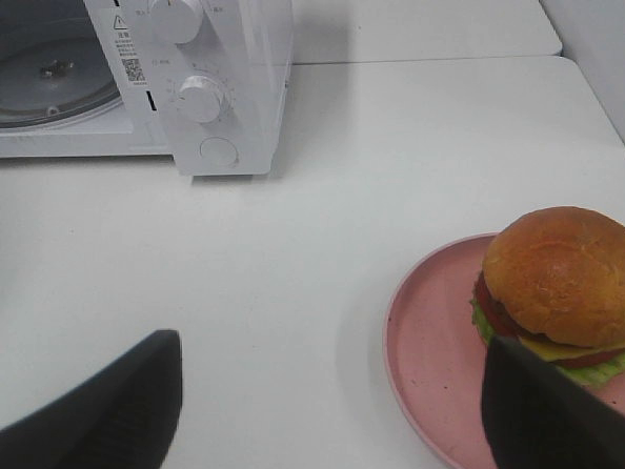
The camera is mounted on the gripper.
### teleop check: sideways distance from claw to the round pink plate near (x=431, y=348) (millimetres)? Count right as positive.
74

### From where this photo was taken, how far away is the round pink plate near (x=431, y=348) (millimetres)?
386

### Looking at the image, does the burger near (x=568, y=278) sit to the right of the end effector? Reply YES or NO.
YES

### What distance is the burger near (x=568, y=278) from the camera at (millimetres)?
317

